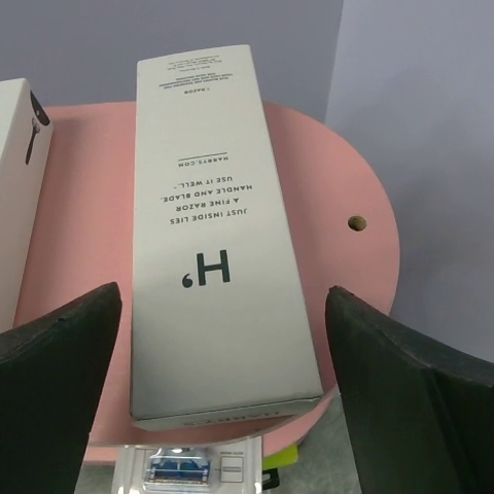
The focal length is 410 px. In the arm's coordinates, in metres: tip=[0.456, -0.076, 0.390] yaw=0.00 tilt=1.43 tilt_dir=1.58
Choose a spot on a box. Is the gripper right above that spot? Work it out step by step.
Box: at (222, 344)
Going straight down, the gripper lands at: (219, 294)
Offset right in the picture ≈ 0.004 m
Offset up in the picture ≈ -0.024 m
Picture right, in the arm's axes = (cos(yaw), sin(yaw)) = (cos(0.00), sin(0.00)) = (1.000, 0.000)
Picture up, in the arm's axes = (-sin(yaw), cos(yaw)) = (0.000, 1.000)
Move = offset right · picture right + offset up · picture up = 0.004 · (1.000, 0.000) + (-0.024) · (0.000, 1.000) = (0.004, -0.024) m
New position = tip + move = (0.456, -0.076) + (0.004, -0.024) = (0.460, -0.100) m
Distance to move = √(0.004² + (-0.024)²) = 0.024 m
Lined up (within 0.02 m)? 0.024 ≥ 0.02, so no
